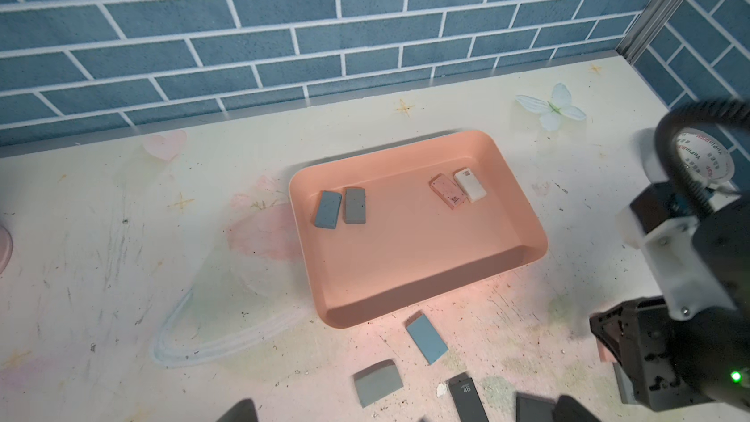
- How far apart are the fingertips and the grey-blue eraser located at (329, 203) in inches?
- I'd put it at 12.1in.
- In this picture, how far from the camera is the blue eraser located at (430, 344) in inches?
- It's 12.6in away.
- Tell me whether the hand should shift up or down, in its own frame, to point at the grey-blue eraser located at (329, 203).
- It's down in the gripper's frame.
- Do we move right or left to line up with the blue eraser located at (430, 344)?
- My answer: right.
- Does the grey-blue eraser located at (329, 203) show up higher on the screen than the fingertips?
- Yes.
